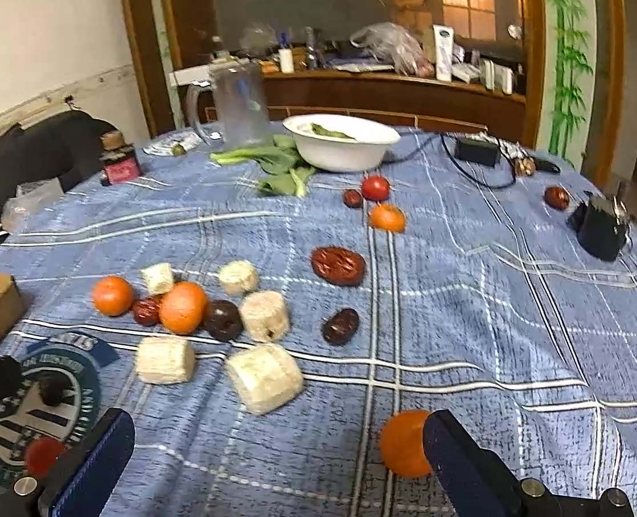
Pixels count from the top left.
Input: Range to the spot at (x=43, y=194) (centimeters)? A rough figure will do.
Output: about 70cm
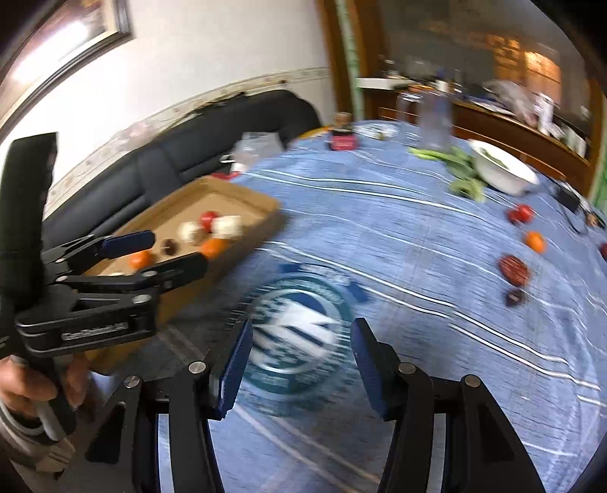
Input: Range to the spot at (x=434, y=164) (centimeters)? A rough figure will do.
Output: about 37cm
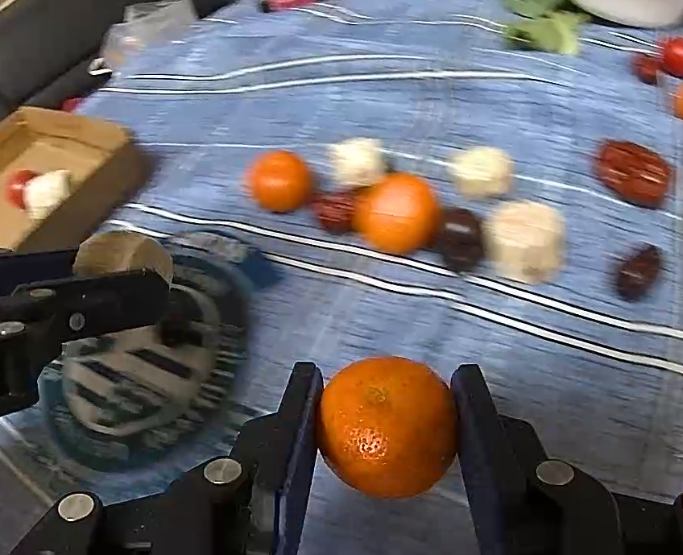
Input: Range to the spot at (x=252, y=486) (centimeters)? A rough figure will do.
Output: about 8cm
